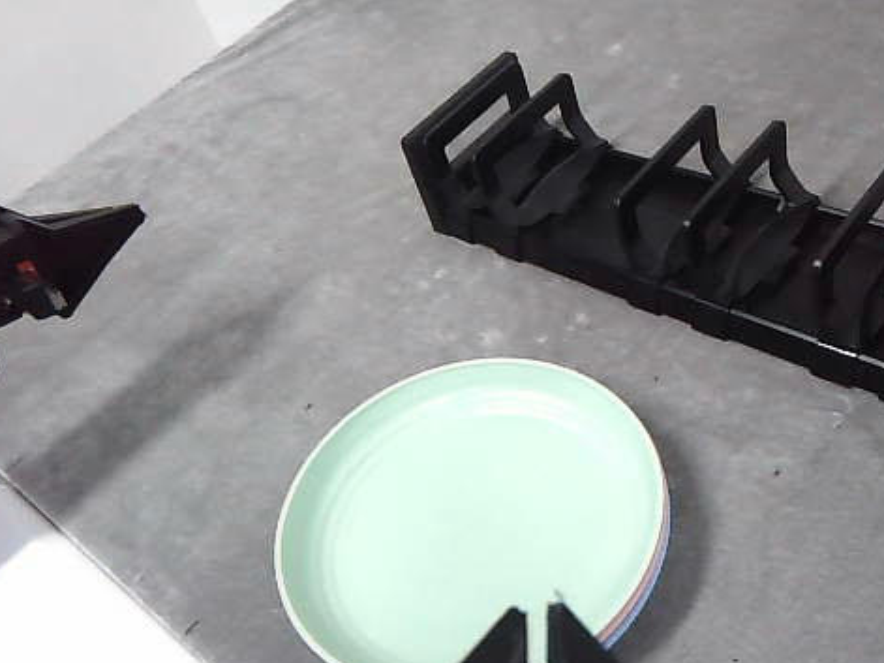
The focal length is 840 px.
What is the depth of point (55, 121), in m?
1.442
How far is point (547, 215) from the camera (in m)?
0.593
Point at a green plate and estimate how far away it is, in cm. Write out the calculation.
Location: (472, 517)
Opposite edges: (274, 555), (669, 507)
Size in pixels = √((669 − 274)² + (555 − 507)²) = 398 px
Real size ≈ 20.3 cm
Distance from the camera = focal length × real size ÷ size in pixels = 840 × 20.3 ÷ 398 = 42.8 cm
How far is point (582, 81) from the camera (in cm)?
72.2
